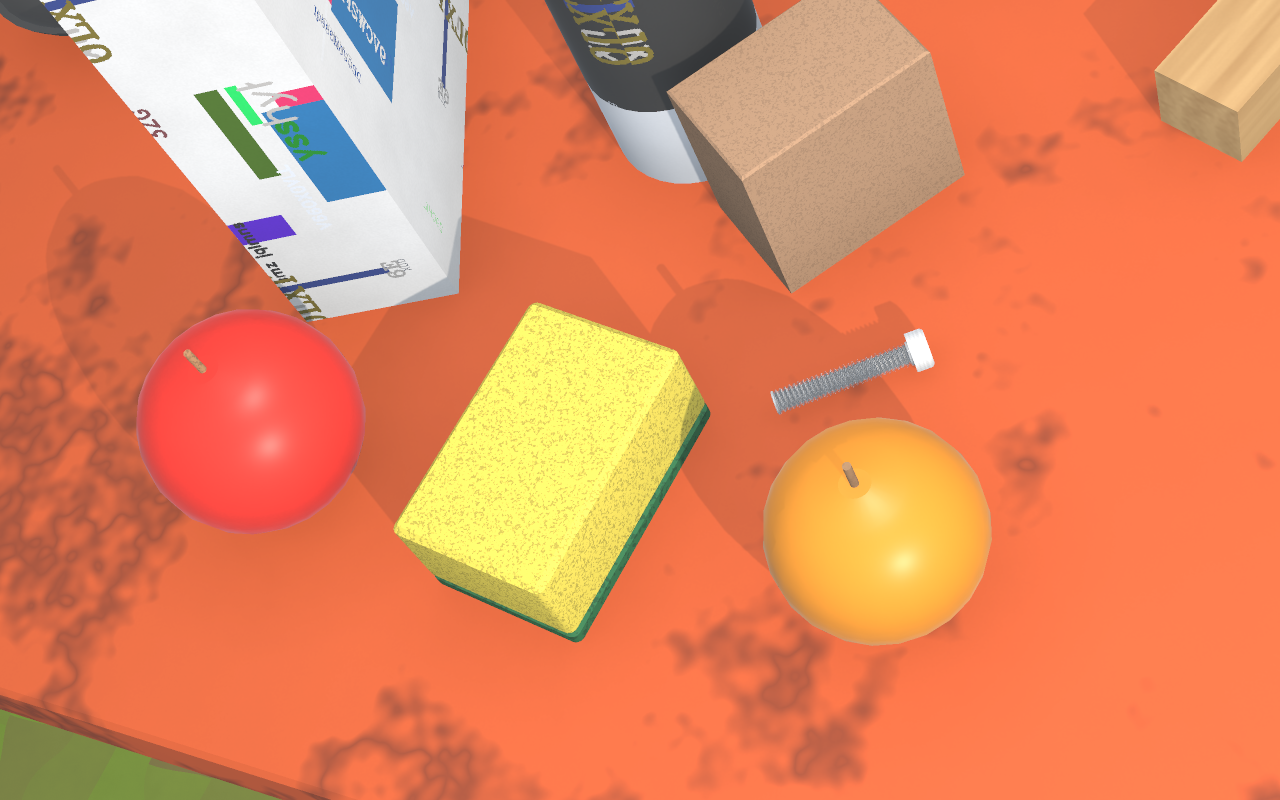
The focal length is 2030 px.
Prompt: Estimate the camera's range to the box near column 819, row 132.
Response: 597 mm.

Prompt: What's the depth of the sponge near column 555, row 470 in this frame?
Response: 594 mm.

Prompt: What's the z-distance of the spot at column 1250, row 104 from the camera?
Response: 604 mm.

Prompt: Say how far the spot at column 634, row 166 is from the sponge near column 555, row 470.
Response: 142 mm.

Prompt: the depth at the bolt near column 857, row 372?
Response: 615 mm.

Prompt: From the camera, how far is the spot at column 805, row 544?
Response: 541 mm.

